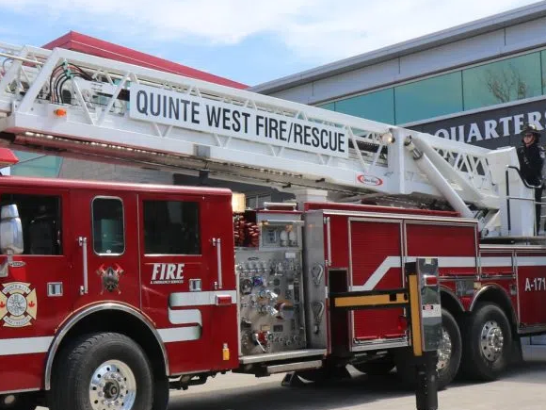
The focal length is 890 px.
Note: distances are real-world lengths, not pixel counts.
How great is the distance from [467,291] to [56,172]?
13111 mm

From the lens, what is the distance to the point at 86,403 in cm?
761

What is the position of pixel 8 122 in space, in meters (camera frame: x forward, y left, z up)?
(8.29, 2.51, 0.79)

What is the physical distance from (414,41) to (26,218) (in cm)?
1633

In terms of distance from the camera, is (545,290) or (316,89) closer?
(545,290)

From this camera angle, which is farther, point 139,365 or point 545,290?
point 545,290

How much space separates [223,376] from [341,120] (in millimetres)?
4953

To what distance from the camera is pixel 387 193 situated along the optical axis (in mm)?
12438

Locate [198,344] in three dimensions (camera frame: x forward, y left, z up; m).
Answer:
(8.65, 0.73, -1.35)

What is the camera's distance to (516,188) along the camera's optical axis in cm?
1449

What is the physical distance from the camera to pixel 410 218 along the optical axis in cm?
1133

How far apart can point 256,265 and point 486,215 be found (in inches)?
227

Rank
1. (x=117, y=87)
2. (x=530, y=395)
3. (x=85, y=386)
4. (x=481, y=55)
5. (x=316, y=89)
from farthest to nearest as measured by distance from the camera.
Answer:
(x=316, y=89)
(x=481, y=55)
(x=530, y=395)
(x=117, y=87)
(x=85, y=386)

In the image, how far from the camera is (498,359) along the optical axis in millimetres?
12504

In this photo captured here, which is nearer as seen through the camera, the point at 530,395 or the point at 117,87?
the point at 117,87

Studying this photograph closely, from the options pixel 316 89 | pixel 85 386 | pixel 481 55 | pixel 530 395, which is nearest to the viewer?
pixel 85 386

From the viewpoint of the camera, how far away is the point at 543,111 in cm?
1976

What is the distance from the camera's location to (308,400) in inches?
439

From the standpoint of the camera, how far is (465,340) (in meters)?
12.0

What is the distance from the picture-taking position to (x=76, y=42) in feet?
66.4

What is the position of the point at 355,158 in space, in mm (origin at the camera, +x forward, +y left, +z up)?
(12117, -1109, 627)

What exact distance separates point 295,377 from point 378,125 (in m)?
3.68

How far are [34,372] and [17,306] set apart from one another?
1.90 ft
